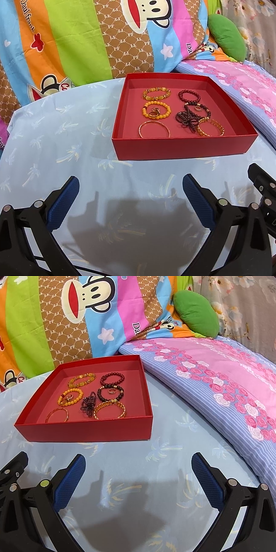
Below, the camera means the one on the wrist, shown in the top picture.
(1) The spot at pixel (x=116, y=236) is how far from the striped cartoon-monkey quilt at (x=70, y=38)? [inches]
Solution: 17.7 in
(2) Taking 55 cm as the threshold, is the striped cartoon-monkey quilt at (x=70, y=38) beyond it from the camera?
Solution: nope
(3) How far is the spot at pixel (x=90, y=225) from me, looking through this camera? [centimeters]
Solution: 13.1 cm
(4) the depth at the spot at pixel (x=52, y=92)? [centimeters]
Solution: 34.2 cm
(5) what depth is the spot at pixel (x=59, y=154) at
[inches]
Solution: 8.4 in
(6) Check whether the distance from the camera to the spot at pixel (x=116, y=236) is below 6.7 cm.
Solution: nope
